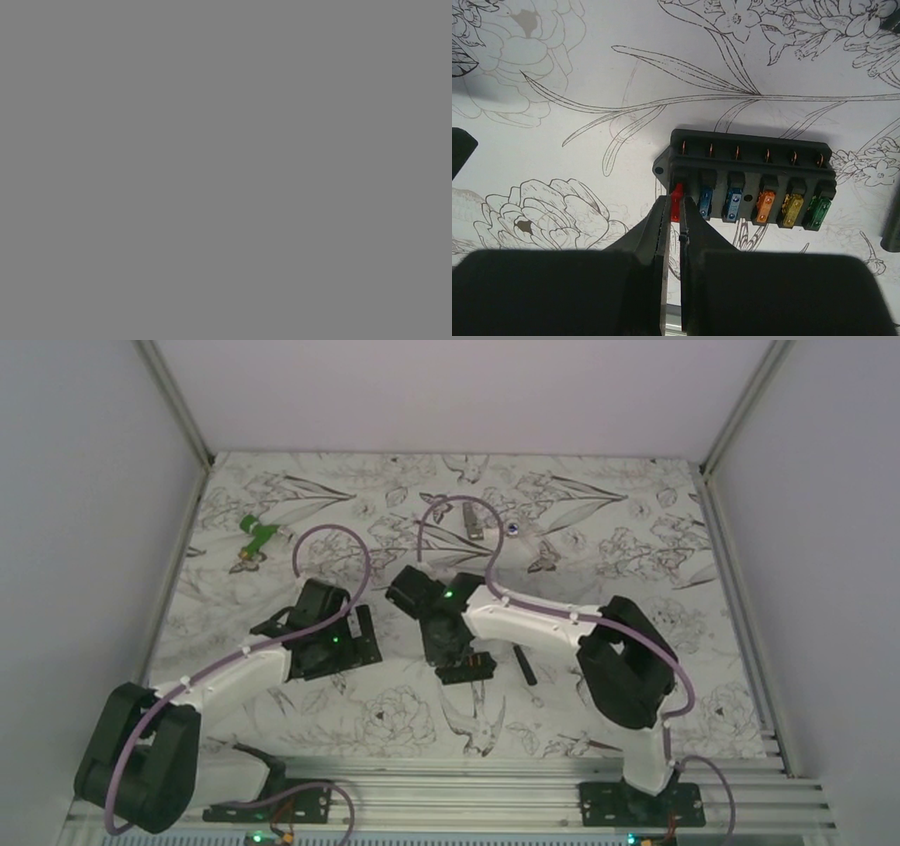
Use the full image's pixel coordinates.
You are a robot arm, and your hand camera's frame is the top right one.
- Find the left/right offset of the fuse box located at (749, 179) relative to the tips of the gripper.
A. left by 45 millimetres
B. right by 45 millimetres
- B
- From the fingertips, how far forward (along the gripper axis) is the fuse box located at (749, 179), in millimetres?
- 11 millimetres.
